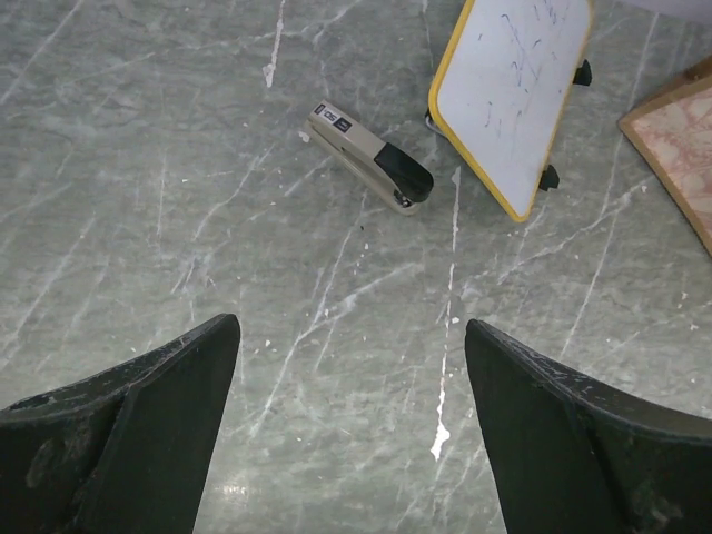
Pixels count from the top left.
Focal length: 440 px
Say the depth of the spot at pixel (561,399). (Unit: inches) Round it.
3

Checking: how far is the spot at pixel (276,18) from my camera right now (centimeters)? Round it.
47

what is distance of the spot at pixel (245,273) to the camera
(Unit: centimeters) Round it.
44

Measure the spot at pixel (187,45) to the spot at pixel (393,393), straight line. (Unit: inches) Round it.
17

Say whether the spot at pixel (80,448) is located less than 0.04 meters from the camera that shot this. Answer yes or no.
no

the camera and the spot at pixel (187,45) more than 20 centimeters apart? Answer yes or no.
yes

